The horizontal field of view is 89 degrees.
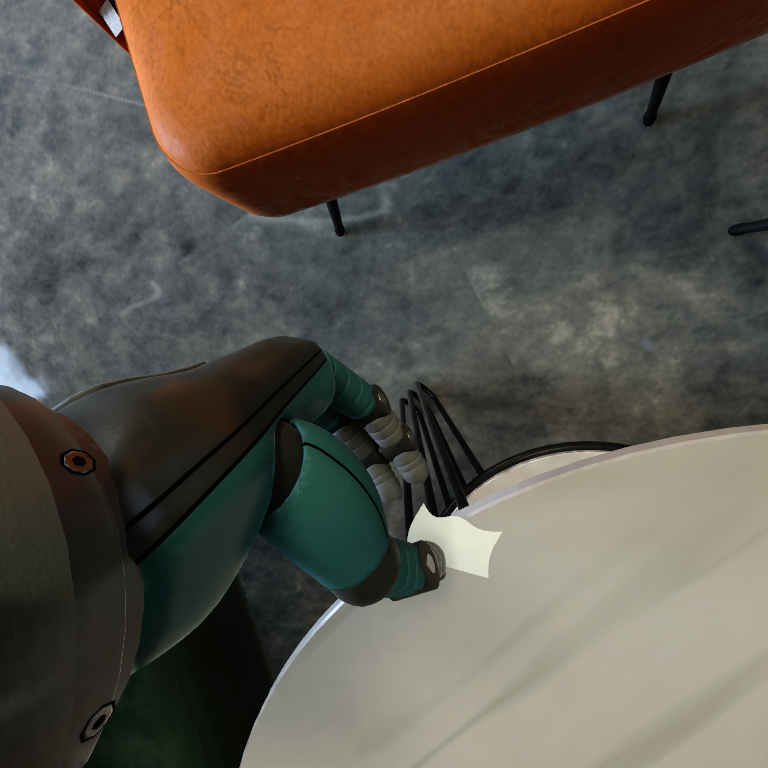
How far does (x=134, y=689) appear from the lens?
0.435 m

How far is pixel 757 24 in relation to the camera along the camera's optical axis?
1.168ft

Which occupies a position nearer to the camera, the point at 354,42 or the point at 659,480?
the point at 659,480

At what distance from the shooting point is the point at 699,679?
0.174 m

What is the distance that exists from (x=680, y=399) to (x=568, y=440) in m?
0.194

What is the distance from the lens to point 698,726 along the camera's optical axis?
0.582 feet

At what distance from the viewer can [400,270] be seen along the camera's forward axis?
70.0cm

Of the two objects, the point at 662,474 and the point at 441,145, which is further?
the point at 441,145

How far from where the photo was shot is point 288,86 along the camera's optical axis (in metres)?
0.311

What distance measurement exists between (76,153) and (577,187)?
936mm

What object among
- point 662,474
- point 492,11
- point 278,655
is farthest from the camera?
point 278,655

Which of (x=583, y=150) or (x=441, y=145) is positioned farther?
(x=583, y=150)

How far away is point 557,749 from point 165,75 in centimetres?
53.1

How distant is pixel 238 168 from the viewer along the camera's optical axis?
0.350m

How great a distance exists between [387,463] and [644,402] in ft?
2.163

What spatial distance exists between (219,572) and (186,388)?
0.109 feet

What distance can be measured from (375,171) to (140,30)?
0.226 m

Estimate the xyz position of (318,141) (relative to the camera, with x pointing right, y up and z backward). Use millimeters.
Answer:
(-57, 212, -338)

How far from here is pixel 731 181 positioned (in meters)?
0.601

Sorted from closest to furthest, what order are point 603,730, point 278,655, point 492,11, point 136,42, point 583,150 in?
point 603,730 < point 492,11 < point 136,42 < point 583,150 < point 278,655

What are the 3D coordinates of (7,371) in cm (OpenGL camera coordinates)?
(-84.4, 2.8, -86.6)

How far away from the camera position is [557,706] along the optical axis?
187 millimetres

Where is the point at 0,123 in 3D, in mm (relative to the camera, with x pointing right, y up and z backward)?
(-763, 519, -770)
